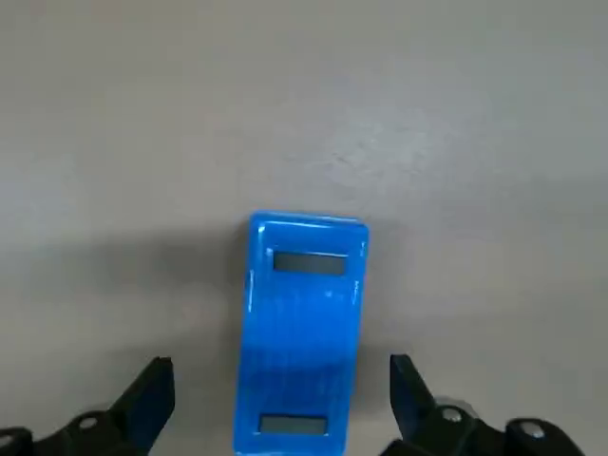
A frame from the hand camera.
Prompt: How far must I translate sideways so my jaws align with the eraser @ (304, 328) in inches?
Response: 0.3 to the right

Prompt: you need to point at the eraser @ (304, 328) - up or down in your camera picture?
Response: up

